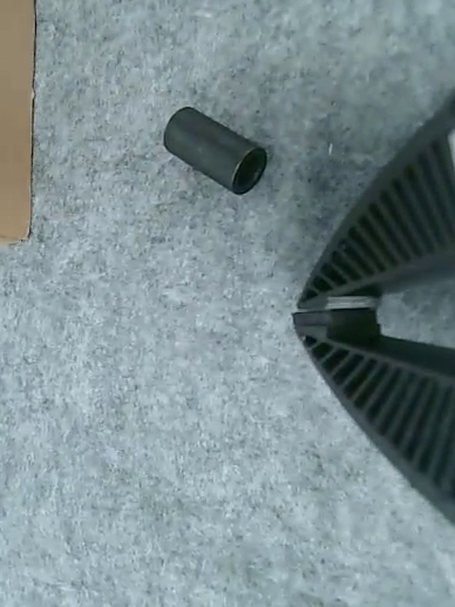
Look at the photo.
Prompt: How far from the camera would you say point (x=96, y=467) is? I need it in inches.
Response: I'd say 8.3 inches.

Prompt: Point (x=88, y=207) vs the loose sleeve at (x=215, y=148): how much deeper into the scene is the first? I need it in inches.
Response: 1.7 inches farther.

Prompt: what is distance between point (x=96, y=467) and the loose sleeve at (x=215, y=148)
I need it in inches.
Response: Approximately 5.1 inches.

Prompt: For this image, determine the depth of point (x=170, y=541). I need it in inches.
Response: That's 7.7 inches.

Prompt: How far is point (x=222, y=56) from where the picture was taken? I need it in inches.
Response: Its depth is about 7.6 inches.

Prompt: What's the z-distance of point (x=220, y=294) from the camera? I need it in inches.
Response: I'd estimate 7.5 inches.

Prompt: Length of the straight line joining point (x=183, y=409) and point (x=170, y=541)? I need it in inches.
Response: 1.9 inches

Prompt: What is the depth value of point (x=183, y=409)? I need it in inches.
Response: Roughly 7.7 inches.

